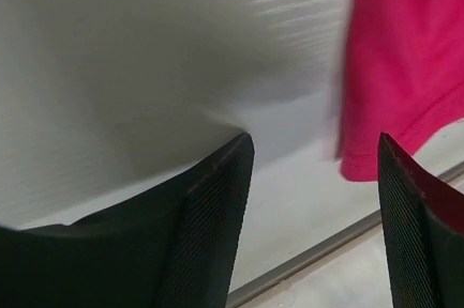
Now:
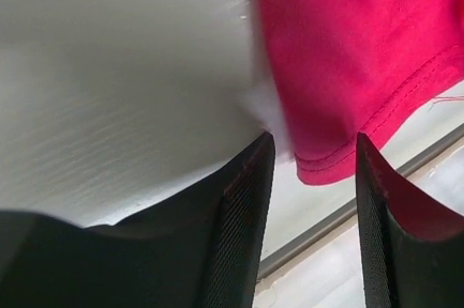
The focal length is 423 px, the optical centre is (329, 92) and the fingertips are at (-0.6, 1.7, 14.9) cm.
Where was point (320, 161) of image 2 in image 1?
[367, 156]
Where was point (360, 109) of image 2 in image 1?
[400, 117]
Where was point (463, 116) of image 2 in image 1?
out of view
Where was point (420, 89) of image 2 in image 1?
[447, 110]
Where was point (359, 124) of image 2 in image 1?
[397, 131]
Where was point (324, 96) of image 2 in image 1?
[379, 98]
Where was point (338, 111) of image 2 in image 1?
[384, 115]
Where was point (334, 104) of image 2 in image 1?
[386, 106]
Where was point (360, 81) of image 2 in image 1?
[407, 91]
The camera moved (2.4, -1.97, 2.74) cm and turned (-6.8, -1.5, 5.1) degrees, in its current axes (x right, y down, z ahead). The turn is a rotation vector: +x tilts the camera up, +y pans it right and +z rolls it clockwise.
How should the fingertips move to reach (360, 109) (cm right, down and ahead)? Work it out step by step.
In image 1: (400, 117)
Lens distortion: small
Without the rotation = (400, 117) rotated by (6.8, 1.5, -5.1) degrees = (411, 60)
Shift in x = 411 − 360 = 51 px
Pixels from centre = 411 − 329 = 82 px
Depth = (focal length × move right − pixels from centre × move ahead) ÷ shift = (423 × 2.4 − 82 × 2.74) ÷ 51 = (1015.2 − 224.68) ÷ 51 = 790.52 ÷ 51 = 15.5 cm
Right of the camera = (x − centre x) × depth ÷ focal length = (360 − 329) × 15.5 ÷ 423 = 1.1 cm
Down from the camera = (y − centre y) × depth ÷ focal length = (109 − 92) × 15.5 ÷ 423 = 0.6 cm
Offset = (right, down, depth) − fingertips = (1.1, 0.6, 15.5) − (-0.6, 1.7, 14.9) = (1.7, -1.1, 0.6) cm
Would the fingertips close on that exact spot? maybe
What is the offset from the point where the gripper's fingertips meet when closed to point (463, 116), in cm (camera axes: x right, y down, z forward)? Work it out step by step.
In image 1: out of view, so can't triangulate
Depth by eye ≈ 27.3 cm
Right of the camera = (x − centre x) × depth ÷ focal length = (463 − 329) × 27.3 ÷ 423 = 8.6 cm
Down from the camera = (y − centre y) × depth ÷ focal length = (116 − 92) × 27.3 ÷ 423 = 1.5 cm
Offset = (right, down, depth) − fingertips = (8.6, 1.5, 27.3) − (-0.6, 1.7, 14.9) = (9.2, -0.2, 12.4) cm
Would the fingertips close on that exact spot? no
